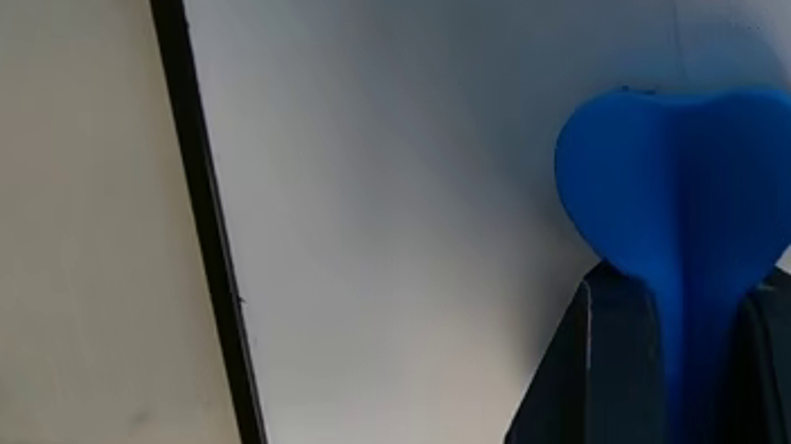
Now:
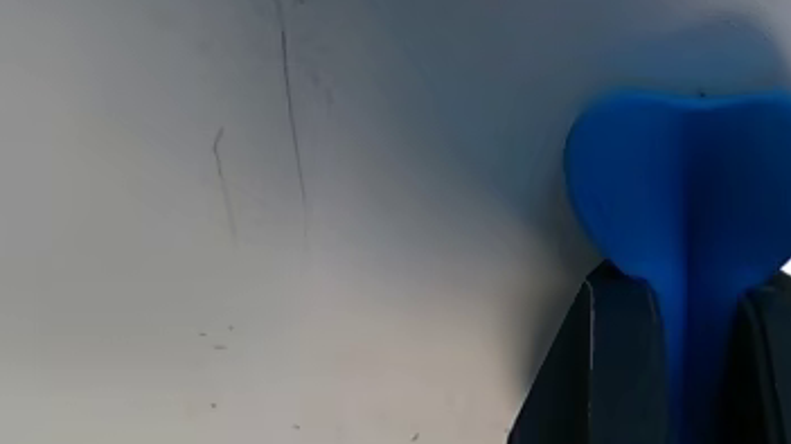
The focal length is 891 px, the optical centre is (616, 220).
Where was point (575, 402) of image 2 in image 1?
on the gripper
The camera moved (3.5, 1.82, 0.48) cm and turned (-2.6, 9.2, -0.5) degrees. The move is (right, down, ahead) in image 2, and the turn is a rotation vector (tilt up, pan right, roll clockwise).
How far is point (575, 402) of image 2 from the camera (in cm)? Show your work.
Match in image 1: it moves with the camera, so can't triangulate
Depth ≈ 9.1 cm
